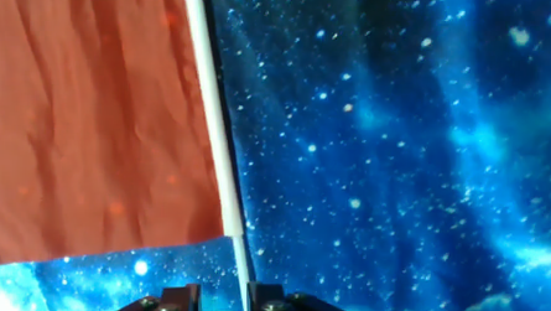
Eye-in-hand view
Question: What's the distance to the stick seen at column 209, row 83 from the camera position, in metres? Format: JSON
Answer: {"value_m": 0.312}

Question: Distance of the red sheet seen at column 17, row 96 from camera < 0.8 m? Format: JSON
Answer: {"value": true}

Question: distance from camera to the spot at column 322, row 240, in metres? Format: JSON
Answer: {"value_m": 0.319}

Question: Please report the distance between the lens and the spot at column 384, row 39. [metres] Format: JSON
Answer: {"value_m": 0.303}

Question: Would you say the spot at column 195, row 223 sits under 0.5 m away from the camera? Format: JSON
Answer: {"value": true}

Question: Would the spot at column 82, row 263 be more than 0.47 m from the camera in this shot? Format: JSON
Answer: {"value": false}

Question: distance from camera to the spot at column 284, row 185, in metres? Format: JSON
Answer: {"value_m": 0.318}

